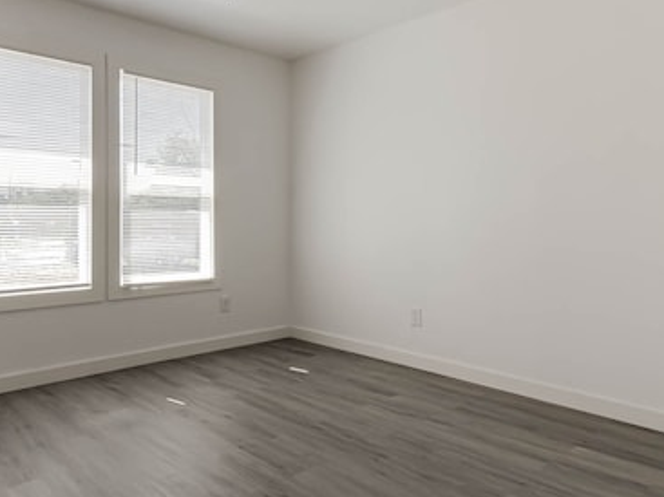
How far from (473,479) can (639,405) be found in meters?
1.39

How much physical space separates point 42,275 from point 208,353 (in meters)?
1.58

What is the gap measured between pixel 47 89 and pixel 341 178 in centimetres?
255

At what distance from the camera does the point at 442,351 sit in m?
4.27

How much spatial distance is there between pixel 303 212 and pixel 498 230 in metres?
1.92

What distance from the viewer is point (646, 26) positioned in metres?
3.24

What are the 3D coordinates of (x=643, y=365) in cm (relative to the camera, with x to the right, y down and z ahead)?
(172, 64, 339)

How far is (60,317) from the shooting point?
361 cm

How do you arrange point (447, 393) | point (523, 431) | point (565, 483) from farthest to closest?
point (447, 393) → point (523, 431) → point (565, 483)

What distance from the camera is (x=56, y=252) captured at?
3585 mm

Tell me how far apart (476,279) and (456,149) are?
966 millimetres

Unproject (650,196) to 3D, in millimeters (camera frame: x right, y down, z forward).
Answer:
(1753, -313, 3286)

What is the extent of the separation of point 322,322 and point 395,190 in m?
1.44

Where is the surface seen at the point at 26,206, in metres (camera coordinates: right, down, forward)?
(-2.10, -0.28, 3.40)

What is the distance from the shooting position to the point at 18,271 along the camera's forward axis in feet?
11.1

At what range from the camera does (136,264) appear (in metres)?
4.08

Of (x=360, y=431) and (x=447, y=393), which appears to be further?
(x=447, y=393)

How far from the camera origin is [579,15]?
3.46m

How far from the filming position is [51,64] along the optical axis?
3.47 metres

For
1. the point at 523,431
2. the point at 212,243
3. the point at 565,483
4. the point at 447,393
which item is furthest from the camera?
the point at 212,243

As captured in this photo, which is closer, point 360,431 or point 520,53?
point 360,431

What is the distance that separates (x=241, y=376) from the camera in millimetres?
3943
